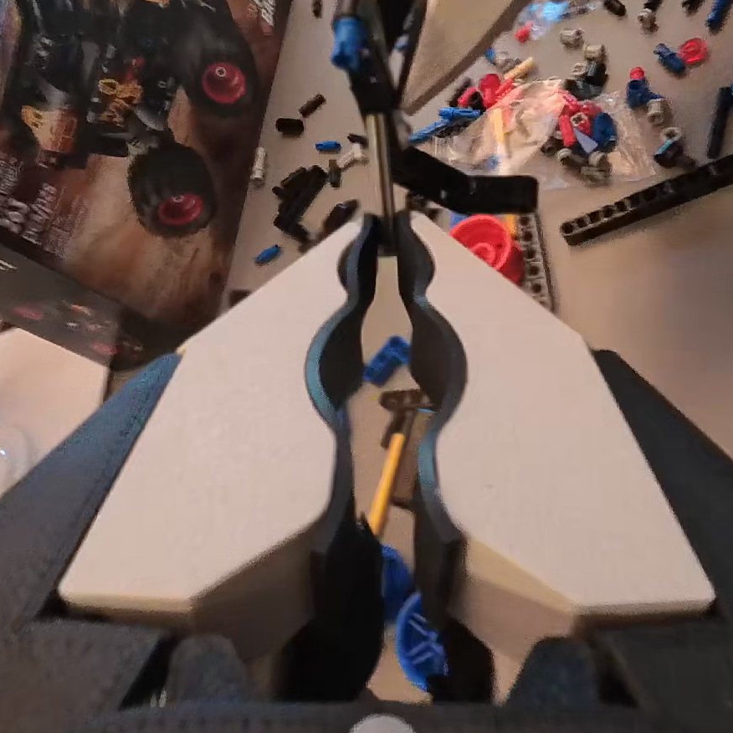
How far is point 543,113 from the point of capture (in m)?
0.280

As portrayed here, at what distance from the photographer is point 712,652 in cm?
6.2

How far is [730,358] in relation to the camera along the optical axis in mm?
219

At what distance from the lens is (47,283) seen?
0.951 feet

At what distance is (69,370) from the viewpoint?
402 mm

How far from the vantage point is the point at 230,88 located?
37.2 cm

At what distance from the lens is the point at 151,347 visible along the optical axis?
35.3 centimetres

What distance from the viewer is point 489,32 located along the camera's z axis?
0.134 metres

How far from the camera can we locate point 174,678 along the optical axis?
6.2 centimetres
